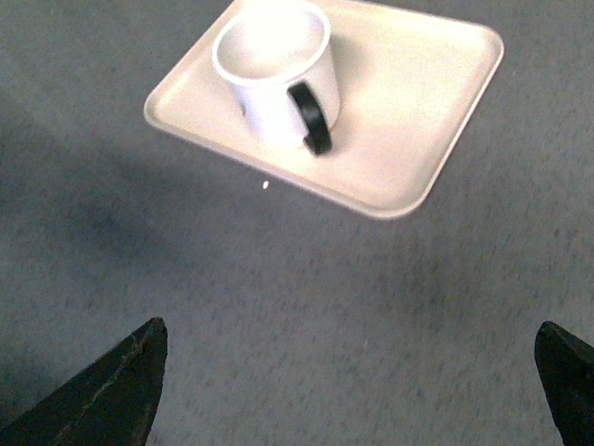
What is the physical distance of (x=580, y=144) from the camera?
0.34 metres

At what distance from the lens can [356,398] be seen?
28.5 cm

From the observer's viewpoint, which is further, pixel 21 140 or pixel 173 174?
pixel 21 140

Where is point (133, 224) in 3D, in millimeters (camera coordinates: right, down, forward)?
(-146, 1, 403)

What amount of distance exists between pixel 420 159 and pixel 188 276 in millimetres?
213

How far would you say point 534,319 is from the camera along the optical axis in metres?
0.28

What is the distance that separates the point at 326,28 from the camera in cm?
34.6

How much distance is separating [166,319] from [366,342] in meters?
0.16

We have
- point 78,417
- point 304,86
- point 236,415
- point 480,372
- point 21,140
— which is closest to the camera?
point 78,417

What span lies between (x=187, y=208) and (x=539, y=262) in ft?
0.94

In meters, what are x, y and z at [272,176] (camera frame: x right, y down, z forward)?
(-0.021, -0.041, 0.393)

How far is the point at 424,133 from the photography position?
379 millimetres

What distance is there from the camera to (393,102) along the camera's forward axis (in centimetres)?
40.5

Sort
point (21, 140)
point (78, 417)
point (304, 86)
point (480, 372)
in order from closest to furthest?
point (78, 417) < point (480, 372) < point (304, 86) < point (21, 140)

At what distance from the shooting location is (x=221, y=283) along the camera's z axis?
35.2 centimetres

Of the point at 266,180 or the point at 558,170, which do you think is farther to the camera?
the point at 266,180

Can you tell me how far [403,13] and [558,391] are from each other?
17.54 inches

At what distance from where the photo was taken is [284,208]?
14.69 inches

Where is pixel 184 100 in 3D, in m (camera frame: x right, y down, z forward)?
(-0.117, -0.128, 0.472)

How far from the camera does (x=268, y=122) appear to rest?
0.37 meters

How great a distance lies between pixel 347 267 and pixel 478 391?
12.2 centimetres

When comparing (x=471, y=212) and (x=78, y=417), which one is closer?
(x=78, y=417)

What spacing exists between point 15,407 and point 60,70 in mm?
391
